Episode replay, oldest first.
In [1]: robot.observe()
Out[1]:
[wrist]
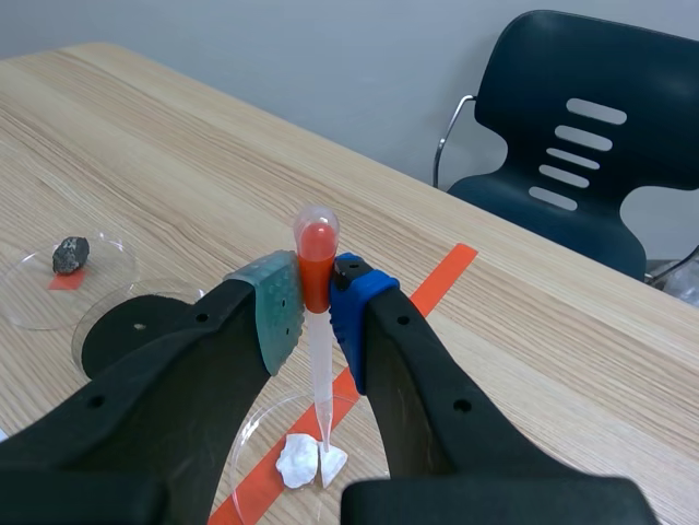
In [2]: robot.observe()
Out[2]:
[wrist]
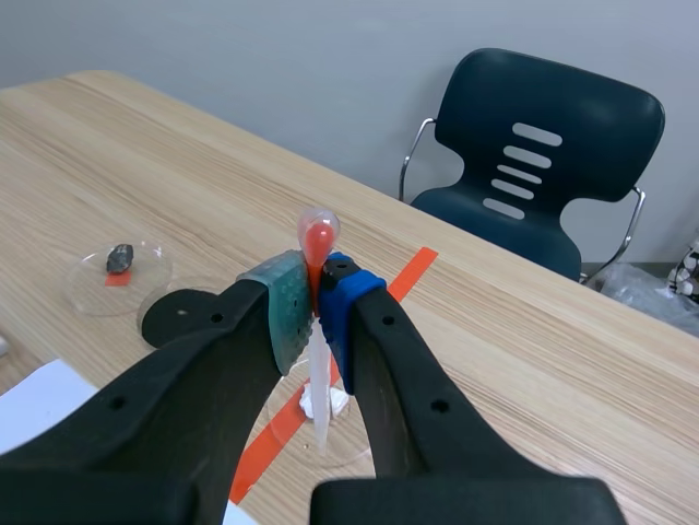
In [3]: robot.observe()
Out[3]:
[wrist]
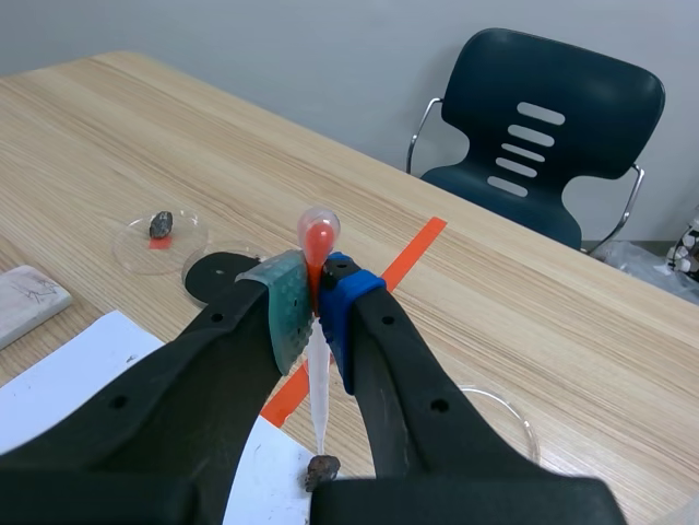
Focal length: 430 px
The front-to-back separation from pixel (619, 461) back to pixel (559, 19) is 0.62 metres.
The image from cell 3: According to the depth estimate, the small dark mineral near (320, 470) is 0.29 metres from the camera.
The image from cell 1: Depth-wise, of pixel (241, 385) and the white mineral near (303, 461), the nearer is pixel (241, 385).
